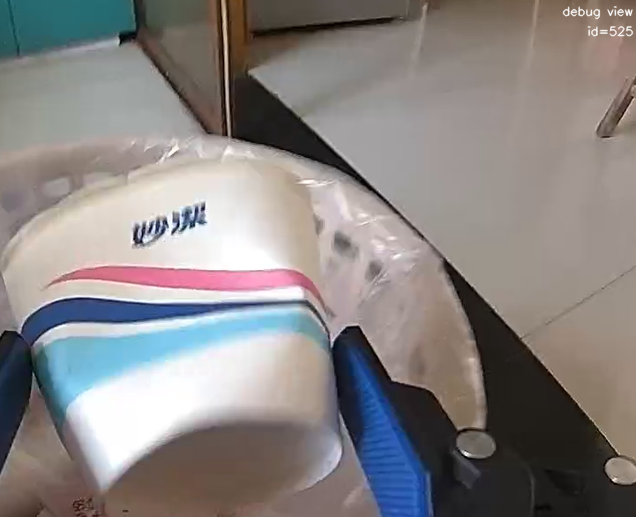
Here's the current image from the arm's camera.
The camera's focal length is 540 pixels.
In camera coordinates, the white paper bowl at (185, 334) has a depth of 11 cm.
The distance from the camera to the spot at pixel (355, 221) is 25 cm.
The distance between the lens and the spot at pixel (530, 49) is 194 cm.
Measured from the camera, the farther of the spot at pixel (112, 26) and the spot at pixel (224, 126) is the spot at pixel (112, 26).
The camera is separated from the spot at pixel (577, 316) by 88 cm.
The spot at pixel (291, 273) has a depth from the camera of 12 cm.
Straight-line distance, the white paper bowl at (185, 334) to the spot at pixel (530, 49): 219 cm.
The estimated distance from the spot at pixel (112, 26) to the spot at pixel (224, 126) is 84 cm.
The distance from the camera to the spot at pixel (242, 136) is 124 cm.
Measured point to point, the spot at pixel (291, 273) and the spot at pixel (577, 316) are 90 cm apart.
